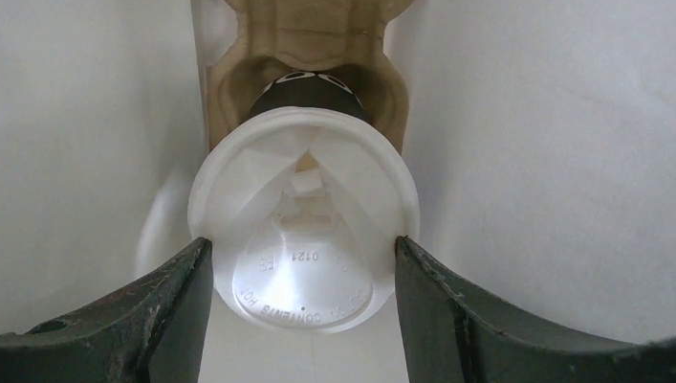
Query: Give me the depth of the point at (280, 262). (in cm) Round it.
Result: Roughly 15 centimeters
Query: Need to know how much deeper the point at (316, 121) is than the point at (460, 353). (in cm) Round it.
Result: Roughly 5 centimeters
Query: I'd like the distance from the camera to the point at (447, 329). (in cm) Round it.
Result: Roughly 9 centimeters
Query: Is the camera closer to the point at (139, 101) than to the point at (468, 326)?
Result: No
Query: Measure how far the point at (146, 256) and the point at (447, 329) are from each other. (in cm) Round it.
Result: Roughly 23 centimeters
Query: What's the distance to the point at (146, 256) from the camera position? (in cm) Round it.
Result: Roughly 27 centimeters
